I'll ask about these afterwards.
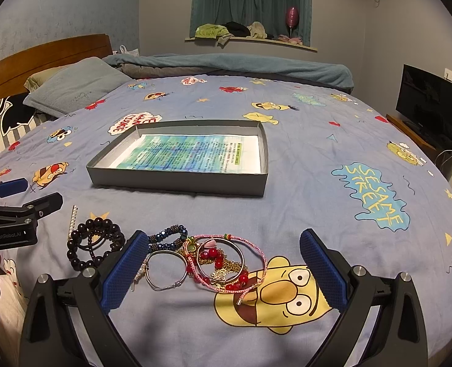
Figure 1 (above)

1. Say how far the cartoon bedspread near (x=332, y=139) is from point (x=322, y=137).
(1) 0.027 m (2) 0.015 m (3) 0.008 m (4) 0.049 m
1
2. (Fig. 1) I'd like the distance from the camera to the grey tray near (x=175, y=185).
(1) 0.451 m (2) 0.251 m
2
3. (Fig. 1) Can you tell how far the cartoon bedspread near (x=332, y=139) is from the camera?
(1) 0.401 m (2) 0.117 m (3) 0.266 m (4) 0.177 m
1
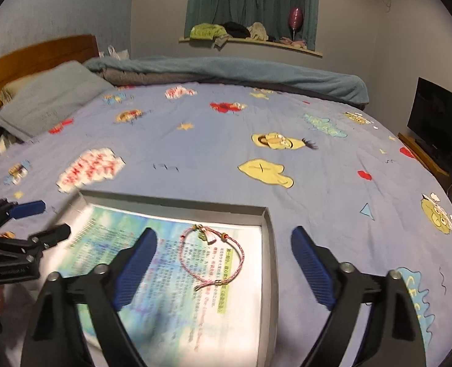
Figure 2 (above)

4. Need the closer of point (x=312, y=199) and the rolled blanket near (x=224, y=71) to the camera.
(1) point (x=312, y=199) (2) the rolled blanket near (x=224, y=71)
1
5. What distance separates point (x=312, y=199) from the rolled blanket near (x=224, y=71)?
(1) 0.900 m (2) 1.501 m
1
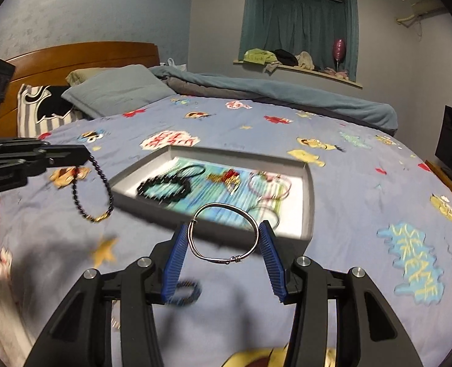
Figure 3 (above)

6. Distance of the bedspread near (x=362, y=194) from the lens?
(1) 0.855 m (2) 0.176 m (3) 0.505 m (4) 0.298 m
4
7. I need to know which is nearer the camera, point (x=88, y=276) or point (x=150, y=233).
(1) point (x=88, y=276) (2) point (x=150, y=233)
1
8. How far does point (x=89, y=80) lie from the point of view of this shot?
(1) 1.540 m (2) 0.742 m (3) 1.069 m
2
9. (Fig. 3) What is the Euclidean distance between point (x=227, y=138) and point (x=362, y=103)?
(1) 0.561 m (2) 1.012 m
2
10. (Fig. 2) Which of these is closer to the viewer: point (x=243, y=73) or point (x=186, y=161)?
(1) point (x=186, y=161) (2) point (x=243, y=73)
1
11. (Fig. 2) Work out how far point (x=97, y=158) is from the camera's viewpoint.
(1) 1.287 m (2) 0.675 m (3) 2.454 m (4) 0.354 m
4
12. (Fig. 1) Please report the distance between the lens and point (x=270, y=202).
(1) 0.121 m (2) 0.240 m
2
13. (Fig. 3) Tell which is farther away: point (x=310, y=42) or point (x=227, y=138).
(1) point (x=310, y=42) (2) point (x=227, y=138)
1
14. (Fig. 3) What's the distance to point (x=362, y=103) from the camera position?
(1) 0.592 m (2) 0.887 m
2
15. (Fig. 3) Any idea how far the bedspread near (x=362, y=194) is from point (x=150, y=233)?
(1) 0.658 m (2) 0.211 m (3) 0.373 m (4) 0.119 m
3
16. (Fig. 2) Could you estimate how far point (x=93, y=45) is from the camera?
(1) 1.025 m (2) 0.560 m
1
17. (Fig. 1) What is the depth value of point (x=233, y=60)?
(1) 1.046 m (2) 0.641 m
1
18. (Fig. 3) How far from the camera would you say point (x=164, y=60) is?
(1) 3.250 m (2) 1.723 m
2
